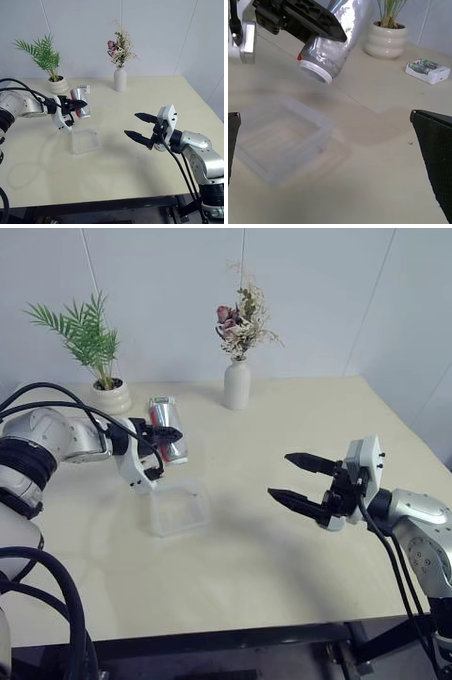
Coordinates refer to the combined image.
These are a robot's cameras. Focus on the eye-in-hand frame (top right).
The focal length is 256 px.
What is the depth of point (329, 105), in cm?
44.0
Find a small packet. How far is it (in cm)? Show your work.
Position in the image: (426, 70)
Endpoints: (408, 62), (446, 79)
Apparent size = sqrt((446 - 408)^2 + (79 - 62)^2) = 42 px
Real size ≈ 9.1 cm
Distance = focal length * real size / apparent size = 256 * 9.1 / 42 = 55.5 cm
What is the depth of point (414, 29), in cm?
74.3
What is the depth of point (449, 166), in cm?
7.7
